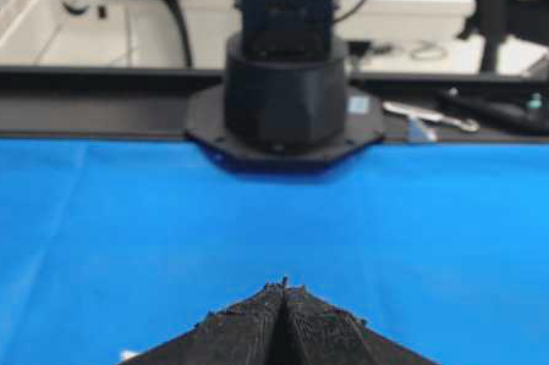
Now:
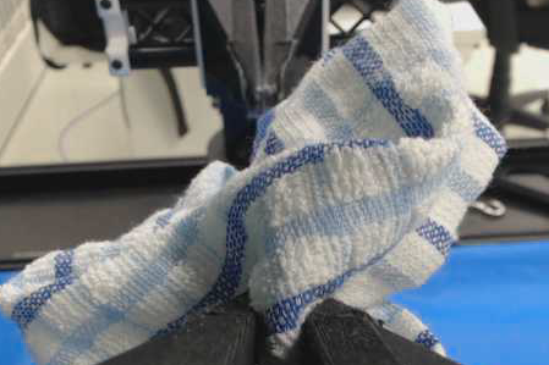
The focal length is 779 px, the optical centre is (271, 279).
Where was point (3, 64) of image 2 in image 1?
[14, 25]
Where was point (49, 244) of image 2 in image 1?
[80, 124]
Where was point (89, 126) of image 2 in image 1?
hidden
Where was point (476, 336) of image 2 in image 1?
[444, 207]
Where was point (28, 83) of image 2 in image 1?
[37, 47]
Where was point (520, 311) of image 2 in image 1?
[483, 194]
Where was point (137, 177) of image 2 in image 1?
[157, 83]
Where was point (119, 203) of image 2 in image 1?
[140, 101]
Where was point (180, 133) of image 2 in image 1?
hidden
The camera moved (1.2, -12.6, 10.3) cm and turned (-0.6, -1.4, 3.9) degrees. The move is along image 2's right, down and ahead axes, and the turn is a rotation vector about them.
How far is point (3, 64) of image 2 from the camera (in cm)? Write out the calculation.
In image 1: (14, 25)
Lens distortion: small
With the camera's turn undone = (14, 25) rotated by (0.6, 1.4, -3.9) degrees = (17, 35)
Disparity in y = 35 − 64 = -29 px
Pixels from centre = 35 − 279 = -244 px
Depth = (focal length × move down − pixels from centre × move ahead) ÷ disparity = (779 × (-12.6) − (-244) × 10.3) ÷ (-29) = (-9815.4 − (-2513.2)) ÷ (-29) = -7302.2 ÷ (-29) = 251.8 cm
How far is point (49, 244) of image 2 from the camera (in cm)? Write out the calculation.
In image 1: (80, 124)
Lens distortion: small
With the camera's turn undone = (80, 124) rotated by (0.6, 1.4, -3.9) degrees = (89, 129)
Disparity in y = 129 − 244 = -115 px
Pixels from centre = 129 − 279 = -150 px
Depth = (focal length × move down − pixels from centre × move ahead) ÷ disparity = (779 × (-12.6) − (-150) × 10.3) ÷ (-115) = (-9815.4 − (-1545)) ÷ (-115) = -8270.4 ÷ (-115) = 71.9 cm
